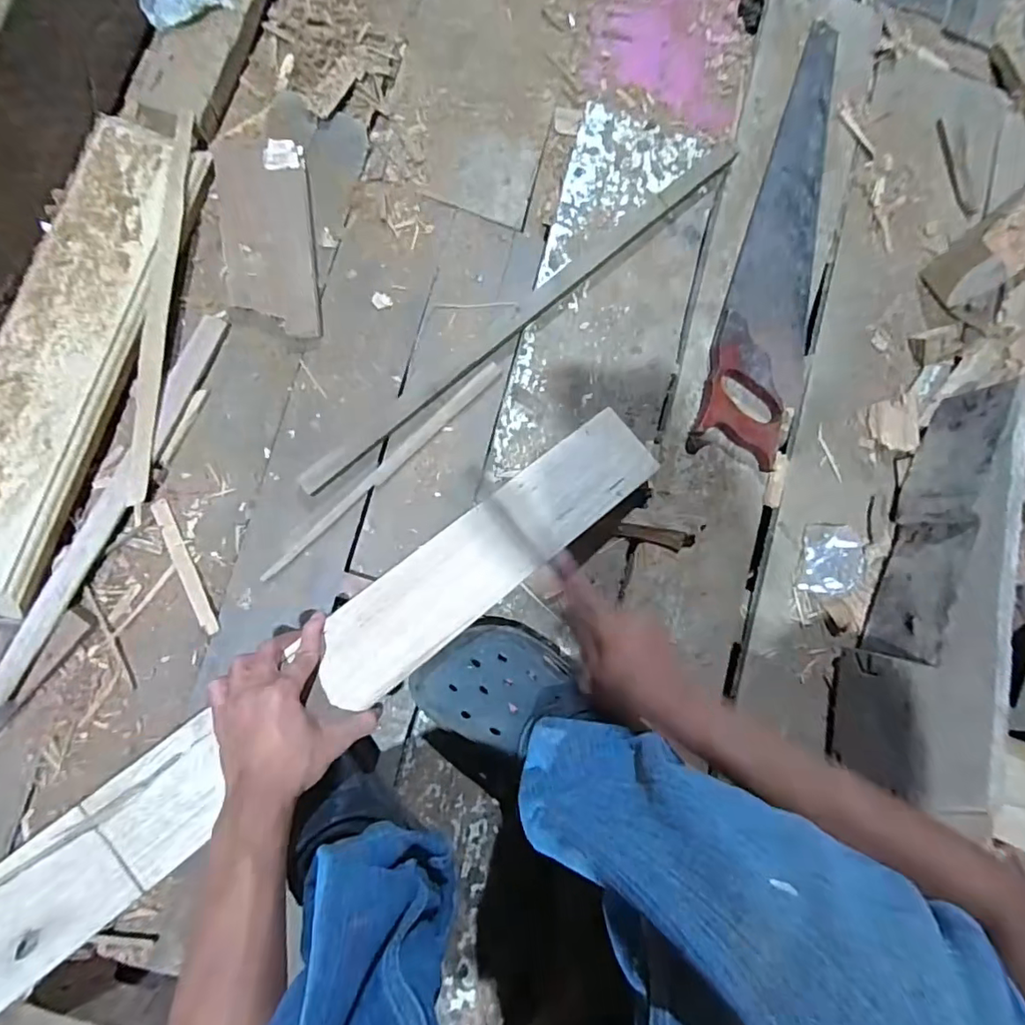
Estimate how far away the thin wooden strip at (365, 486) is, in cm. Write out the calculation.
Edge pixels: (263, 582), (499, 366)
Physical size ≈ 32.9 cm
Apparent size = √((499 − 263)² + (582 − 366)²) = 320 px
Focal length ≈ 540 px
Depth = focal length × physical size / apparent size = 540 × 32.9 / 320 = 55.5 cm
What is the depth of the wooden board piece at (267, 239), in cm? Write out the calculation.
Edge pixels: (269, 139), (288, 337)
Physical size ≈ 20.4 cm
Apparent size = √((288 − 269)² + (337 − 139)²) = 199 px
Depth = focal length × physical size / apparent size = 540 × 20.4 / 199 = 55.4 cm
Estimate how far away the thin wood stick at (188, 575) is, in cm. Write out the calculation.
Edge pixels: (154, 498), (213, 635)
Physical size ≈ 14.5 cm
Apparent size = √((213 − 154)² + (635 − 498)²) = 149 px
Depth = focal length × physical size / apparent size = 540 × 14.5 / 149 = 52.6 cm
